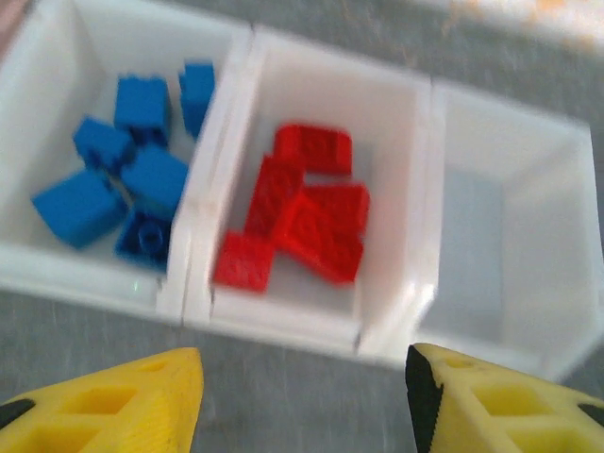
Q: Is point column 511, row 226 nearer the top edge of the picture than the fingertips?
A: Yes.
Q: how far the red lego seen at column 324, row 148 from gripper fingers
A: Around 20.5 cm to the red lego seen at column 324, row 148.
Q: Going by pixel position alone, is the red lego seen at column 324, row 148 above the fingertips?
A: Yes.
